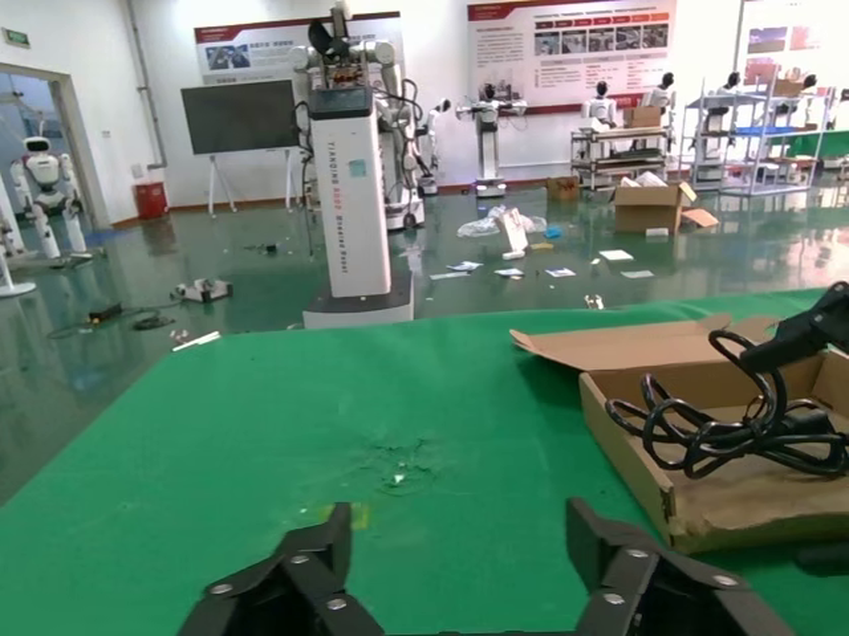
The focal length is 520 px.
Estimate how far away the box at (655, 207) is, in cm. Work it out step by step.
Real size ~ 31.7 cm
Endpoints: (654, 187), (656, 227)
Apparent size = sqrt((656 - 654)**2 + (227 - 187)**2) = 40 px
Depth = focal length * real size / apparent size = 520 * 31.7 / 40 = 412.1 cm
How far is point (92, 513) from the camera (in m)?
0.448
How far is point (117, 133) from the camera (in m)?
5.805
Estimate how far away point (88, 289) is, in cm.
388.6
